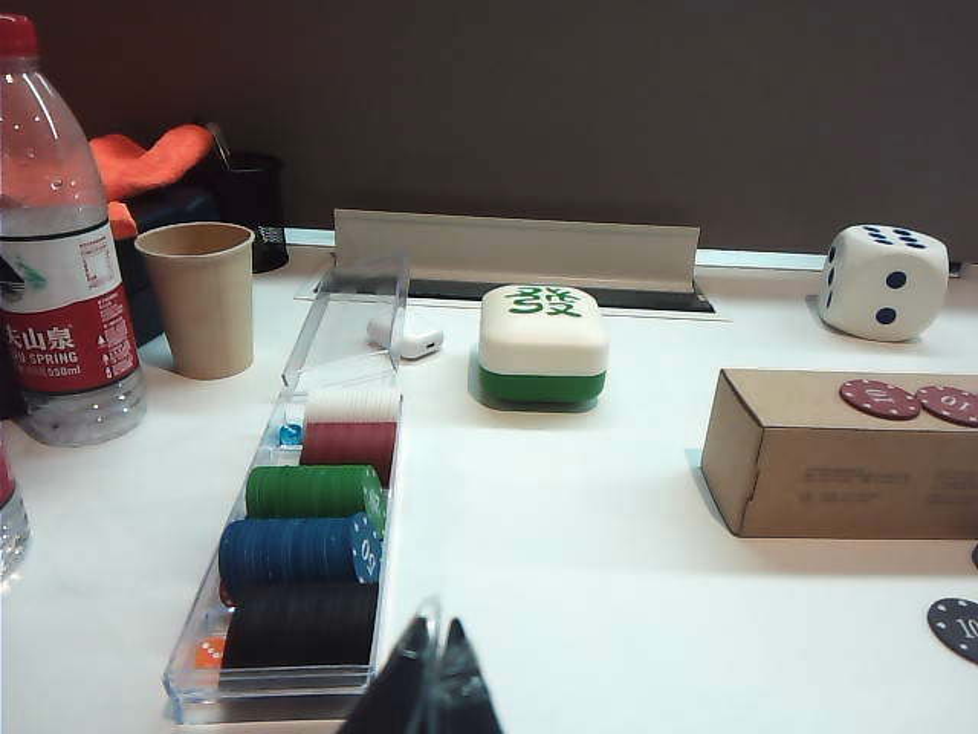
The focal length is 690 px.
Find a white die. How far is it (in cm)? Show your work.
Location: (884, 276)
Endpoints: (874, 338), (893, 226)
Apparent span = sqrt((893 - 874)^2 + (338 - 226)^2) = 114 px
Physical span ≈ 10.1 cm
Distance = focal length * physical span / apparent span = 690 * 10.1 / 114 = 61.1 cm
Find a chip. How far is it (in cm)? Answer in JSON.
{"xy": [877, 398], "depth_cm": 36.0}
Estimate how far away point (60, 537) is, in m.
0.340
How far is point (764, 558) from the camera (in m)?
0.349
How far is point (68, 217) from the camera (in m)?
0.356
